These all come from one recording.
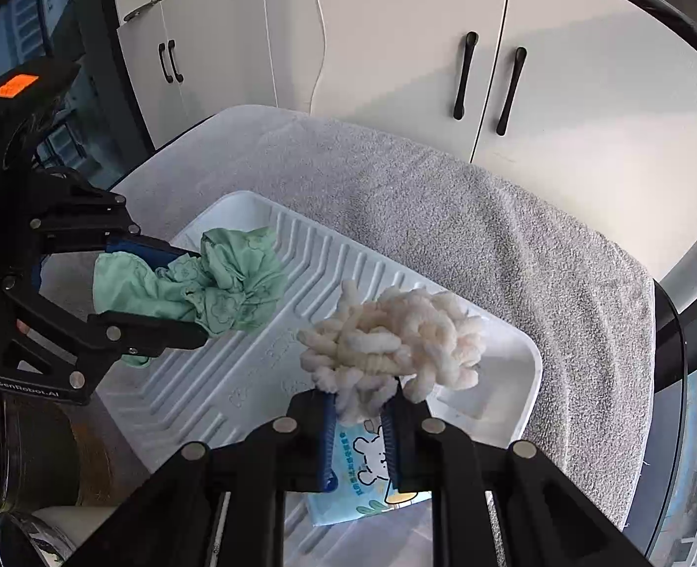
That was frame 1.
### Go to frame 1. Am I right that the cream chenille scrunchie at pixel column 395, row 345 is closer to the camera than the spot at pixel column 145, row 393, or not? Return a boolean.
true

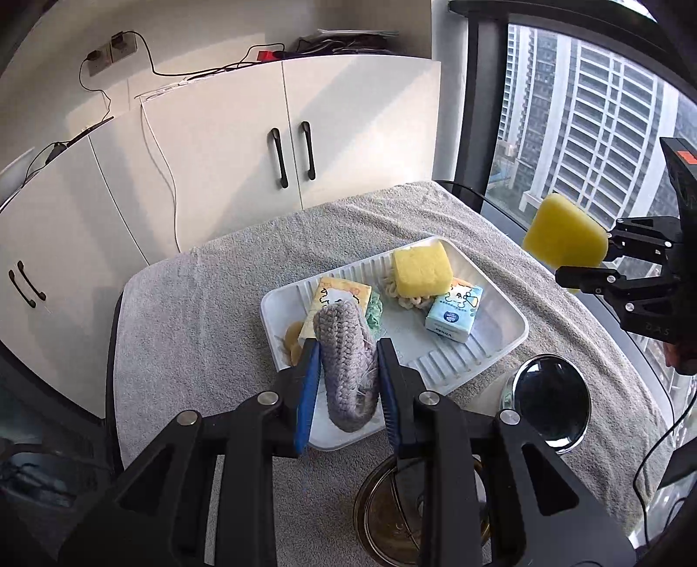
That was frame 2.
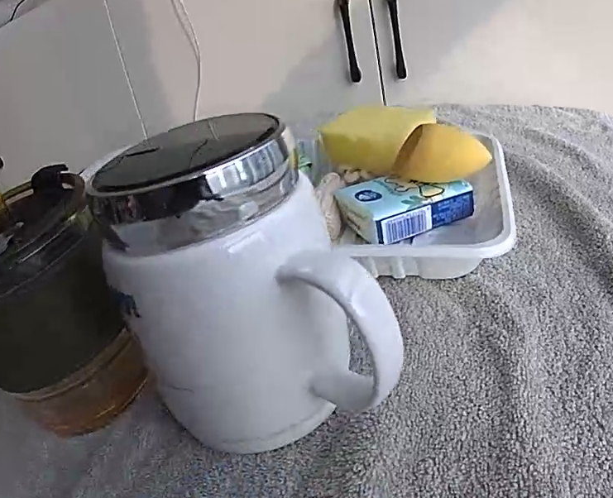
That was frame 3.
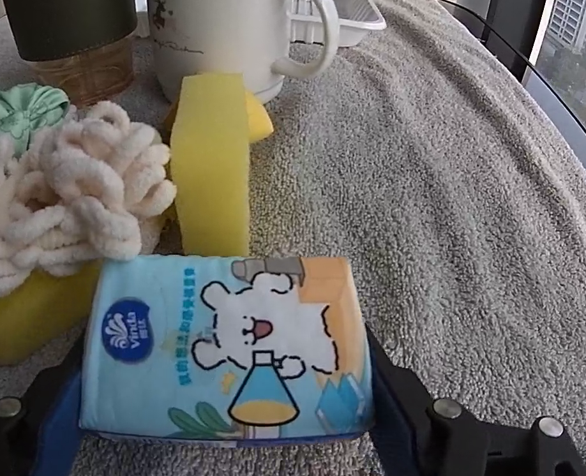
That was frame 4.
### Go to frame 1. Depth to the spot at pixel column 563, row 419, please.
roughly 14.7 cm

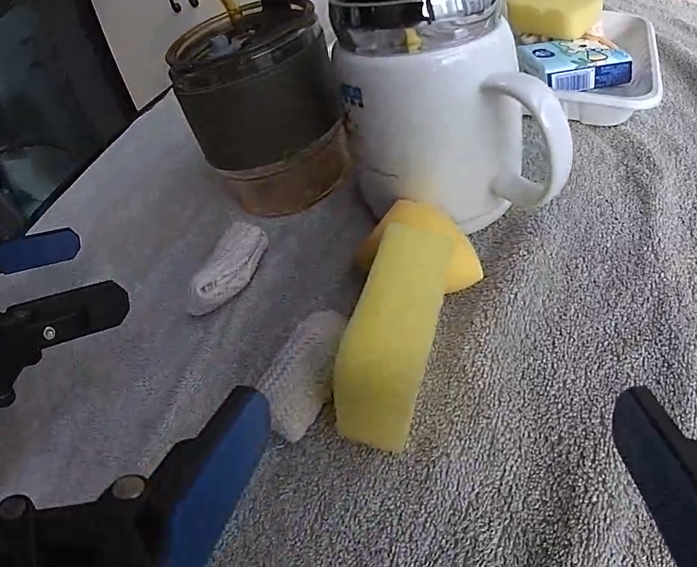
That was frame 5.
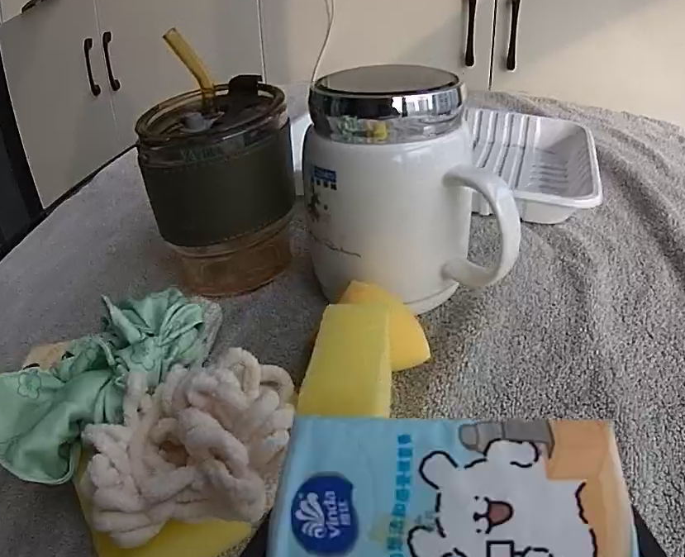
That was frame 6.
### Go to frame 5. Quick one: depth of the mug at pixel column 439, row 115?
roughly 17.8 cm

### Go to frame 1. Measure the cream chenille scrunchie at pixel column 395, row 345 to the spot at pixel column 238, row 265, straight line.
roughly 9.2 cm

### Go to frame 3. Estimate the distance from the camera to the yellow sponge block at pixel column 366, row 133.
roughly 35.1 cm

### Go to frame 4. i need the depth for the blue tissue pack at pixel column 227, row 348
roughly 9.4 cm

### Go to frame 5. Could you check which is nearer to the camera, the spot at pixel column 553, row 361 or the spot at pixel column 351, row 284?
the spot at pixel column 553, row 361

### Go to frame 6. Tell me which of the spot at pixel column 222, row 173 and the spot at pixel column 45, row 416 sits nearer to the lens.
the spot at pixel column 45, row 416

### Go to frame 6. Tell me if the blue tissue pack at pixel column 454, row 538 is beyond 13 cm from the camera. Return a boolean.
false

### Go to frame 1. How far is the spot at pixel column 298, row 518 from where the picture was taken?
roughly 13.1 cm

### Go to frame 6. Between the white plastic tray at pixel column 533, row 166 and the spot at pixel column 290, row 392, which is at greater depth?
the white plastic tray at pixel column 533, row 166

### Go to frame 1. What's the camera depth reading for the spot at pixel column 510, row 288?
roughly 21.5 cm

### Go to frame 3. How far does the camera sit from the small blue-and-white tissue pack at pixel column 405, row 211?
roughly 30.3 cm

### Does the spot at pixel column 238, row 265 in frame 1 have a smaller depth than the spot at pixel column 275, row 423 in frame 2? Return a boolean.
false

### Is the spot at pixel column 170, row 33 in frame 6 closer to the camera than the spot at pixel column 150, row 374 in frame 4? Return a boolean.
false

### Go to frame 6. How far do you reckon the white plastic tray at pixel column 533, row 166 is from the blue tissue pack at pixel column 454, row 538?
roughly 39.7 cm

